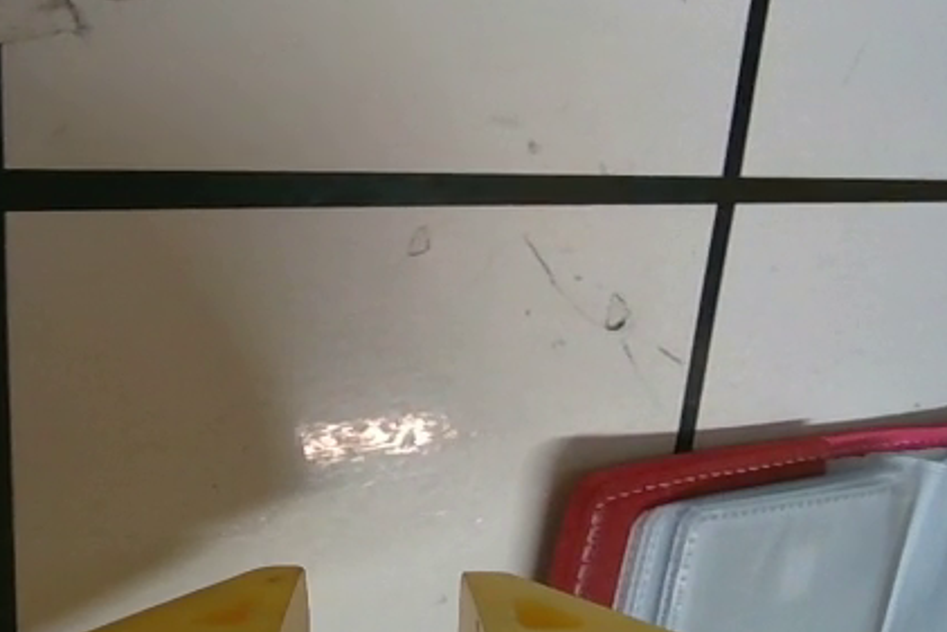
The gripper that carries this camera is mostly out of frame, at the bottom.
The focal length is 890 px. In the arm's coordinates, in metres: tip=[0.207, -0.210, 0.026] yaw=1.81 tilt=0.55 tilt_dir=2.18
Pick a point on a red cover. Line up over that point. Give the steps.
Red cover: at (612, 498)
Spot straight below the gripper: (310, 534)
Error right in the image ≈ 0.045 m
Error up in the image ≈ -0.005 m, after correcting for the viewing angle (in raw pixels, the point is above the landing spot)
Image right, in the arm's axes = (cos(yaw), sin(yaw)) = (cos(1.81), sin(1.81)) = (-0.237, 0.972)
Image up, in the arm's axes = (-sin(yaw), cos(yaw)) = (-0.972, -0.237)
Move = error right × image right + error up × image up = 0.045 × (-0.237, 0.972) + (-0.005) × (-0.972, -0.237) = (-0.006, 0.045) m
New position = tip + move = (0.207, -0.210) + (-0.006, 0.045) = (0.201, -0.165) m
Length of the move = √((-0.006)² + 0.045²) = 0.045 m
Already lined up (within 0.02 m)? 0.045 ≥ 0.02, so no
